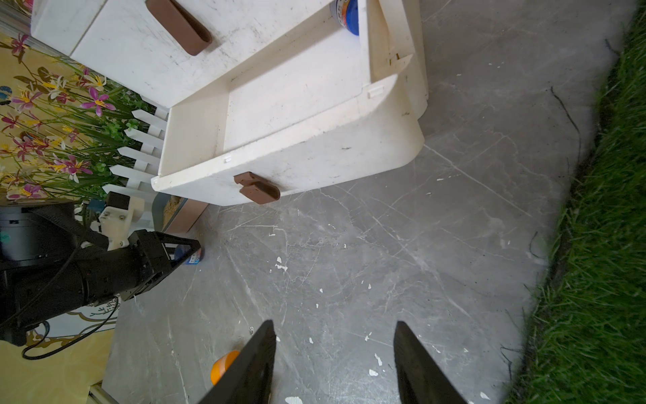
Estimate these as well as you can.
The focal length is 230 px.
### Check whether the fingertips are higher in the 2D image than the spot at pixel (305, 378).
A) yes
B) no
A

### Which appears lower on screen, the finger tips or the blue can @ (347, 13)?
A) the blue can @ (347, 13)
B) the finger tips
B

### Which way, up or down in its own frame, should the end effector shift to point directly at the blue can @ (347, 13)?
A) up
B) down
A

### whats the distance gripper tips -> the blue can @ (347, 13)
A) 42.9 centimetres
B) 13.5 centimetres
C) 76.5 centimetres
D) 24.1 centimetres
D

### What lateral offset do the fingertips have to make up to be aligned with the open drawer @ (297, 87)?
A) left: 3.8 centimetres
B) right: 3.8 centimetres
A

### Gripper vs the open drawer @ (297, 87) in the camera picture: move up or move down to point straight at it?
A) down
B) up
B

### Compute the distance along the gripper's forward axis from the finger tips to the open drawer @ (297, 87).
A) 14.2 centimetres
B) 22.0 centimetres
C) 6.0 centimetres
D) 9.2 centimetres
B

